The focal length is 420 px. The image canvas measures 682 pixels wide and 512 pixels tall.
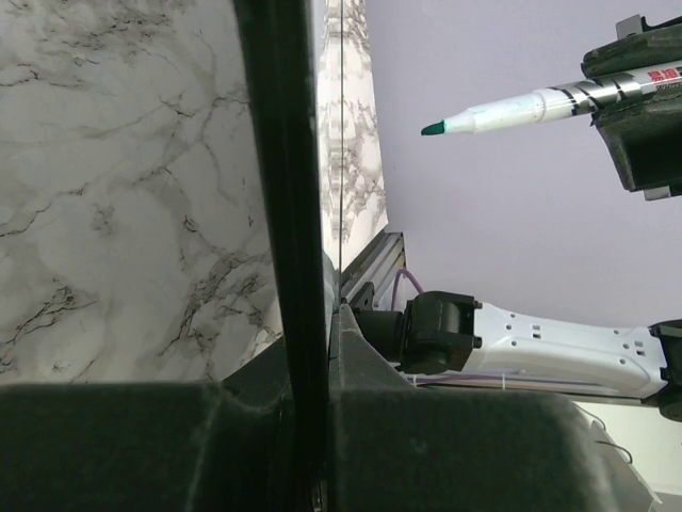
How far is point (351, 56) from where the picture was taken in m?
0.554

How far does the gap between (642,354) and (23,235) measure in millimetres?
516

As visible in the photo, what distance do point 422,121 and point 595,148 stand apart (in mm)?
266

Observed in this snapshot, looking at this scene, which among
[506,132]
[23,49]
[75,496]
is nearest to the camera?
[75,496]

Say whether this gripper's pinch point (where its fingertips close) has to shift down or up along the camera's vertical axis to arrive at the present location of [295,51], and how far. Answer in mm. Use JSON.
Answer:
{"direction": "up", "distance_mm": 38}

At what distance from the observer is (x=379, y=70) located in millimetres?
680

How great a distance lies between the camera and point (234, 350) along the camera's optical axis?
304 millimetres

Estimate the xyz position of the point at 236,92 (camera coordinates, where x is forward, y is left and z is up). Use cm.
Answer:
(30.8, 8.0, 12.5)

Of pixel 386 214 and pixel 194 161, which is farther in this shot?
pixel 386 214

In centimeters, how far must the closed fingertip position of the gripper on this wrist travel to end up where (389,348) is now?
34.3

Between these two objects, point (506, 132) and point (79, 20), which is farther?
point (506, 132)

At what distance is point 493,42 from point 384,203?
0.956 ft

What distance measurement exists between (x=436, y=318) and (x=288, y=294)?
0.416m

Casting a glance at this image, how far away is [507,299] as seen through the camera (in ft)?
2.473

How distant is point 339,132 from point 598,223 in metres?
0.452

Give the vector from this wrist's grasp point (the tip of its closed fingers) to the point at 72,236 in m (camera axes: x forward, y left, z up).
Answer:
(0.039, 0.117, 0.030)

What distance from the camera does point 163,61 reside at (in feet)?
0.791

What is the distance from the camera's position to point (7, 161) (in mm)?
163

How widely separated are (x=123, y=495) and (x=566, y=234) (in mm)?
762

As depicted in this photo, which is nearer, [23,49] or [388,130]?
[23,49]

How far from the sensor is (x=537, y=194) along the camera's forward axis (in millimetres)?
675

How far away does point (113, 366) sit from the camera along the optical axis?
207 mm

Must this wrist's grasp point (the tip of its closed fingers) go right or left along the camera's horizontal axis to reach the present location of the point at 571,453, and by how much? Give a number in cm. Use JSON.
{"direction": "right", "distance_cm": 2.4}

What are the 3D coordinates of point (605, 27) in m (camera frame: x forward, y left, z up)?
(0.572, -0.363, 0.324)

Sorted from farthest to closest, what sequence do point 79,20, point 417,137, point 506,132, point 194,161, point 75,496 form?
point 417,137, point 506,132, point 194,161, point 79,20, point 75,496

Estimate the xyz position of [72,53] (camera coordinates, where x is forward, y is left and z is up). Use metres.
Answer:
(0.189, 0.124, 0.095)

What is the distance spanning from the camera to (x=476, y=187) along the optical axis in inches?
27.54
